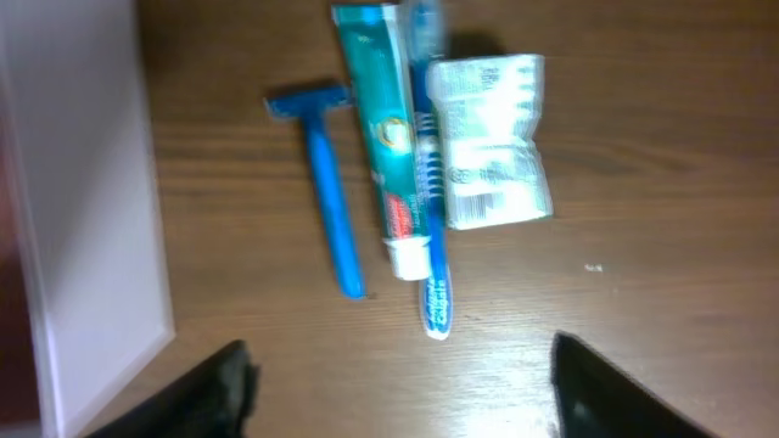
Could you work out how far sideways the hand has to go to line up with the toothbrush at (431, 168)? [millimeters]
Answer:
It's 24 mm right.
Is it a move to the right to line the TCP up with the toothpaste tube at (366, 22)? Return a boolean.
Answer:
false
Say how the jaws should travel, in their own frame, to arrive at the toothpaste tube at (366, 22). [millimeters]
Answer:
The gripper should go 11 mm left, 79 mm up and 160 mm forward.
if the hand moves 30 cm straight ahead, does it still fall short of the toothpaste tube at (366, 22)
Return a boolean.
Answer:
false
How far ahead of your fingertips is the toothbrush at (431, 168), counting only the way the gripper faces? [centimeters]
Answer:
About 13.3 cm along the axis.
